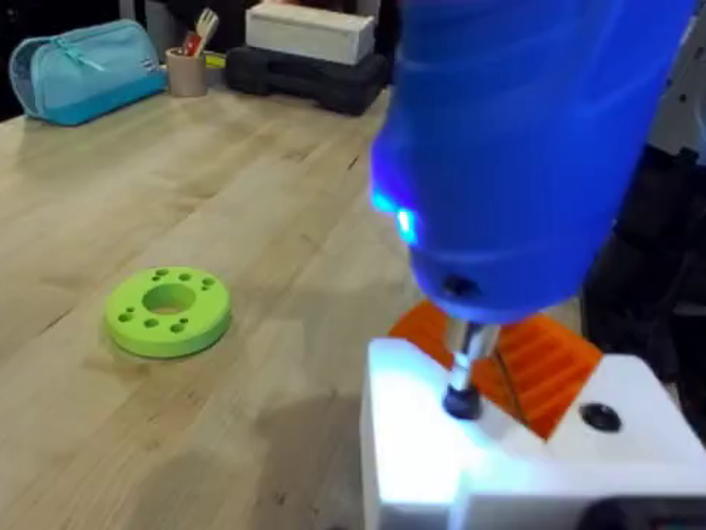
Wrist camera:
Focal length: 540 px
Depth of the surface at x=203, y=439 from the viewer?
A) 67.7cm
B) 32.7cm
B
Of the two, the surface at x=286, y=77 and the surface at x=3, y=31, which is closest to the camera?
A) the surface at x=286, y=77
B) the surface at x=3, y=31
A
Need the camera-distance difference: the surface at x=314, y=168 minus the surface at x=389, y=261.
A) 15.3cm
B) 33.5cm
A
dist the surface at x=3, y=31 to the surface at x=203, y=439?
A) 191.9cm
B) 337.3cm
A
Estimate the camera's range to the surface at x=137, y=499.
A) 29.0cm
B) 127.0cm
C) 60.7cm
A
